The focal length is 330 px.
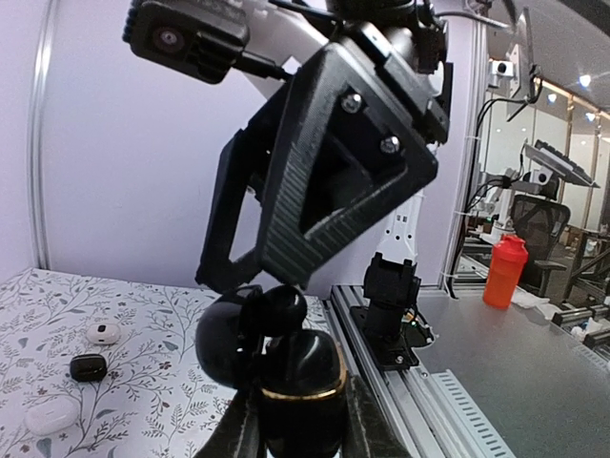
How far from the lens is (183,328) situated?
0.501 metres

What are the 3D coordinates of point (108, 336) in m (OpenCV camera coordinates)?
(-0.291, 0.168, 0.410)

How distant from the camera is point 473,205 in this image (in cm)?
70.4

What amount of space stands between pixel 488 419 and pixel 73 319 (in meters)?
0.662

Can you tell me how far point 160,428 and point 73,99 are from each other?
2.261 feet

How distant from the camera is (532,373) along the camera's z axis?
414 mm

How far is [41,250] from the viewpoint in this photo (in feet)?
2.073

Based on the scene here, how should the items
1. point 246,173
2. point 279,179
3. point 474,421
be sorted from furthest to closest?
point 474,421 > point 246,173 > point 279,179

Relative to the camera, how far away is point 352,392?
8.1 centimetres

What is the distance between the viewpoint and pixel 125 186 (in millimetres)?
639

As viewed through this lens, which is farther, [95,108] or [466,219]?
[466,219]

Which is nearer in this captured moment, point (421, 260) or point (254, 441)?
point (254, 441)

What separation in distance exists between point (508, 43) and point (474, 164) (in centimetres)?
33.0

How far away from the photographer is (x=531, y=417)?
12.50 inches

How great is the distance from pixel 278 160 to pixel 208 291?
0.605m

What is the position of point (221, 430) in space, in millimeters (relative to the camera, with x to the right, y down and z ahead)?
(-18, 47, 63)

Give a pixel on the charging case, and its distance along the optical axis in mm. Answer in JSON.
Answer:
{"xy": [297, 377], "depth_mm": 69}

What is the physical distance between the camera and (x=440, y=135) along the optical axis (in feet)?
0.435
